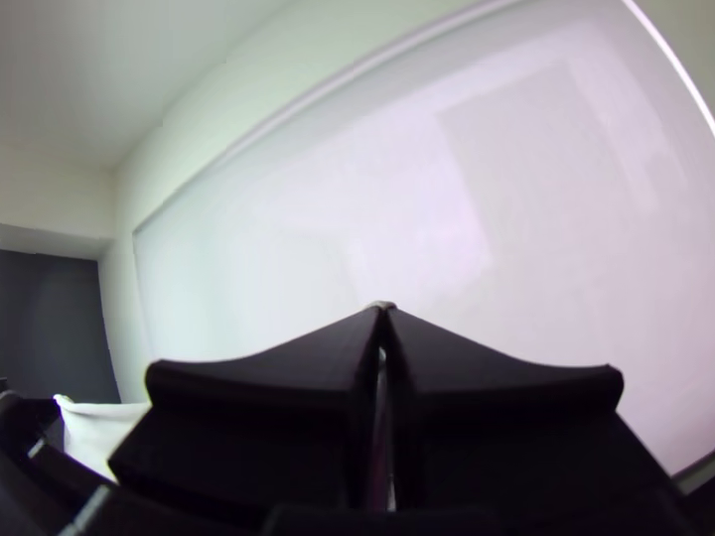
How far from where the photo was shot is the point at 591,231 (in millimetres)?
509

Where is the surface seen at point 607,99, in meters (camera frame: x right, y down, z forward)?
(0.485, -0.315, 0.471)

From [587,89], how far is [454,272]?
462 millimetres

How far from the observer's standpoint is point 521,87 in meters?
0.551

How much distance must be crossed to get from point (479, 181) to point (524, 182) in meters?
0.089

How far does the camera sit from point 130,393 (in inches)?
50.85

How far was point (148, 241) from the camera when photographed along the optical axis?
1141mm

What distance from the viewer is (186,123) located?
1.010 metres

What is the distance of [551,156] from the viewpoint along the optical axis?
1.758 feet

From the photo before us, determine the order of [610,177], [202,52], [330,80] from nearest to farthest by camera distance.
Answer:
[610,177] < [330,80] < [202,52]

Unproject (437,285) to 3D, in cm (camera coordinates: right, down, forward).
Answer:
(15.3, 3.5, 64.8)

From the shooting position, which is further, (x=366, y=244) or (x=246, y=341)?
(x=246, y=341)

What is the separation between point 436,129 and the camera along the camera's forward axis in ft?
2.098

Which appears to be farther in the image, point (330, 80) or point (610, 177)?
point (330, 80)

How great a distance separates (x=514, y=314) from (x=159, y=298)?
1.142m

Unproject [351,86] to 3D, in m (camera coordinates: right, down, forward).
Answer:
(-0.021, -0.428, 0.730)

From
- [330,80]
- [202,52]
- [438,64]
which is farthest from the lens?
[202,52]

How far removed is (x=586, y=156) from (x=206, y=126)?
104.4cm

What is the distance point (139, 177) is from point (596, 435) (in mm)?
1523

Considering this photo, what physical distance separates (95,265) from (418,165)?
171.9cm

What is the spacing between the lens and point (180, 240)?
102.9 centimetres

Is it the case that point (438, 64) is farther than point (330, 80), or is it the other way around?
point (330, 80)

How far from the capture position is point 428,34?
0.609 metres
